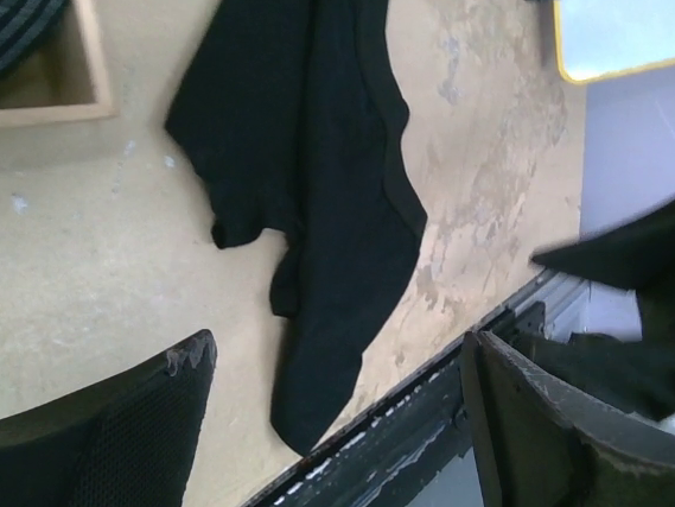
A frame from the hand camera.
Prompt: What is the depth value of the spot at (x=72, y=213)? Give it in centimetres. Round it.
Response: Roughly 24 cm from the viewpoint.

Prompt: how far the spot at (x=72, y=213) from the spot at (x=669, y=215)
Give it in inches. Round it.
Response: Estimated: 12 in.

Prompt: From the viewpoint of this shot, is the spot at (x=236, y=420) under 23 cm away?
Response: No.

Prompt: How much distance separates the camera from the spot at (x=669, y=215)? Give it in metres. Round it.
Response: I'd say 0.28 m.

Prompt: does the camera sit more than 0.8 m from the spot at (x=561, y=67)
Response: No.

